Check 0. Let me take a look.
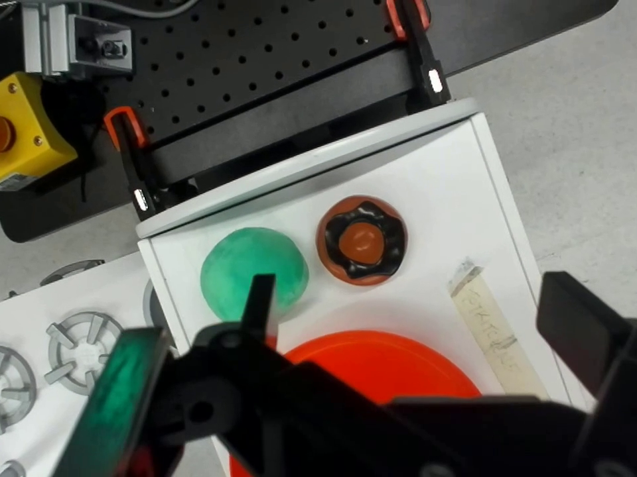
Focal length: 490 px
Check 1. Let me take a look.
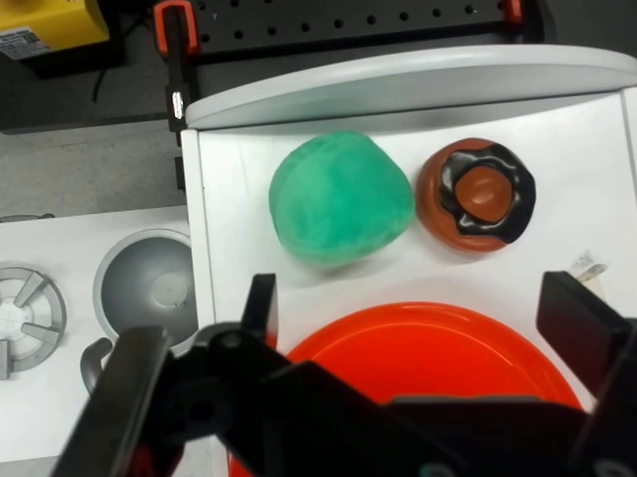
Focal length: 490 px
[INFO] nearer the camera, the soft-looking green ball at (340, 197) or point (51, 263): The soft-looking green ball at (340, 197).
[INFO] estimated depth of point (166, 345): 113 millimeters.
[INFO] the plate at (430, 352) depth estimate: 256 millimeters.
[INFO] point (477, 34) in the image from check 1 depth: 386 millimeters.
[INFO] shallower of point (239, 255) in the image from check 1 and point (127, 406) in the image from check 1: Point (127, 406) in the image from check 1.
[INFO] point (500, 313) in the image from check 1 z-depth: 265 millimeters.
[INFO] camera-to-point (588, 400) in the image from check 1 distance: 264 millimeters.
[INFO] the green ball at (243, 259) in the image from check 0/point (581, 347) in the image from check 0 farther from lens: The green ball at (243, 259) in the image from check 0.
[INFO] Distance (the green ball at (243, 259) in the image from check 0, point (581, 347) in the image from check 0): 194 millimeters.
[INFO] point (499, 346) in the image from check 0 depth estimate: 333 millimeters.
